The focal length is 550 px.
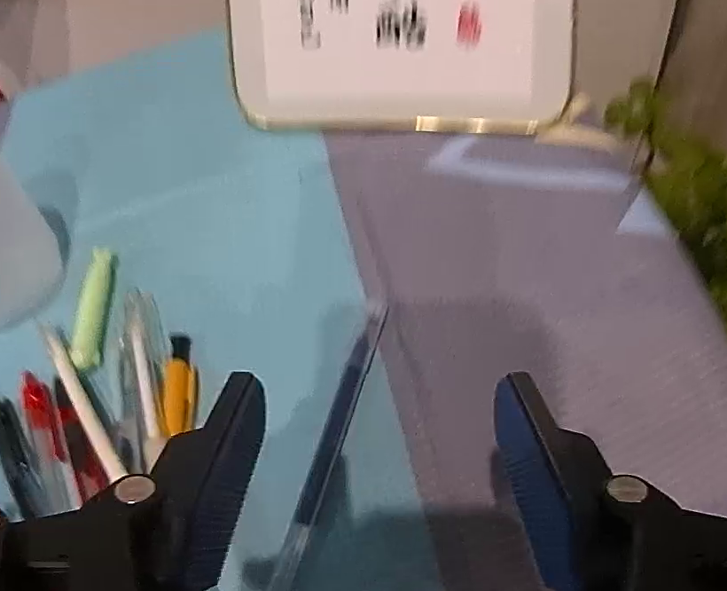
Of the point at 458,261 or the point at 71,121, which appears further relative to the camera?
the point at 71,121

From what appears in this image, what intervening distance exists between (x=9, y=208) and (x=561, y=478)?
10.10 inches

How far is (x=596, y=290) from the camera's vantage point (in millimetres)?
226

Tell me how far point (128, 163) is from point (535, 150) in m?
0.242

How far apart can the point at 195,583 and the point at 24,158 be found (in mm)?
369

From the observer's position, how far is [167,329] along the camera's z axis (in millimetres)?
242

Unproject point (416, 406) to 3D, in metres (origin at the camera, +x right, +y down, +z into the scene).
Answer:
(0.020, 0.044, 0.210)

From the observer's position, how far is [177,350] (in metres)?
0.231

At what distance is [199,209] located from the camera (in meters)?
0.281

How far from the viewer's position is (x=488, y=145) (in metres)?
0.281

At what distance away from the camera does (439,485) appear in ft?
0.629

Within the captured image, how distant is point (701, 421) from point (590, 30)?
659 millimetres

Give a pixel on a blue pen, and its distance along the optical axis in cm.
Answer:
(324, 457), 20.3 cm

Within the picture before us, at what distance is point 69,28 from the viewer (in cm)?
53.5

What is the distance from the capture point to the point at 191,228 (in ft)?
0.901

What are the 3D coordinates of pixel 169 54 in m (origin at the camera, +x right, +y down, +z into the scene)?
(-0.154, -0.185, 0.379)

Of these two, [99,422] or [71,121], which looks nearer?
[99,422]

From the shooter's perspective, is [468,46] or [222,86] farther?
[222,86]
